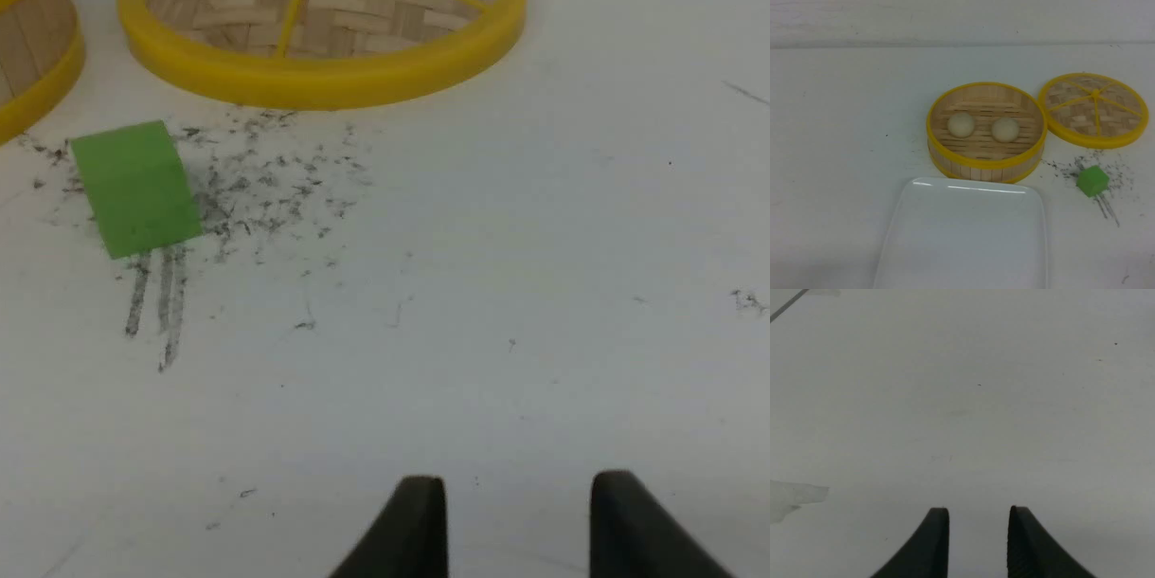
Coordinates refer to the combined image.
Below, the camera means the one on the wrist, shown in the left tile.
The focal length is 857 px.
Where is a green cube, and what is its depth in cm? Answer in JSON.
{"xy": [134, 187], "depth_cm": 31.1}
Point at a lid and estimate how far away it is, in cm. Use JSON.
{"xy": [321, 16], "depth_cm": 41.8}
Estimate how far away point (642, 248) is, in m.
0.34
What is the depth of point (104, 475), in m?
0.25
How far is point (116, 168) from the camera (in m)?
0.31
